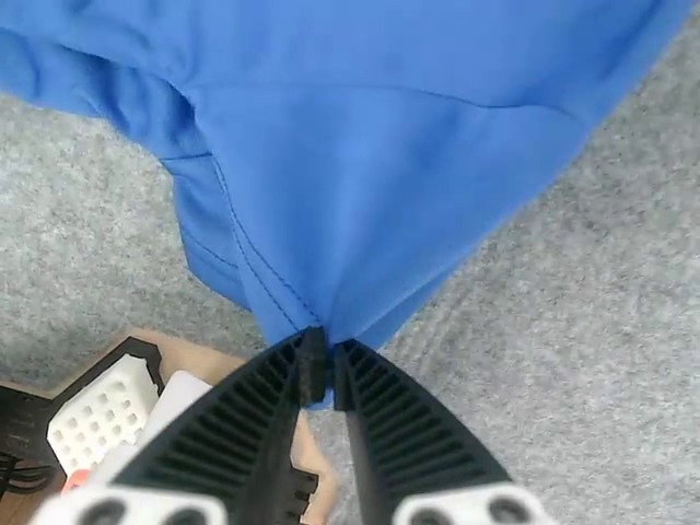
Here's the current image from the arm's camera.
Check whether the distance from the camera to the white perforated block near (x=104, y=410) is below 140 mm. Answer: No.
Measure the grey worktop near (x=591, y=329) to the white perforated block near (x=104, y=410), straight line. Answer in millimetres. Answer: About 226 mm.
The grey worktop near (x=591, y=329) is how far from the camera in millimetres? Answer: It's 228 mm away.
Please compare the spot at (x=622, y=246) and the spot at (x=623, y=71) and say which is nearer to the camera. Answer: The spot at (x=623, y=71) is closest.
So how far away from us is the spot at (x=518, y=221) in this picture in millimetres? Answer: The depth is 207 mm.
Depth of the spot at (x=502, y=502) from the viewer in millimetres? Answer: Maybe 75 mm.
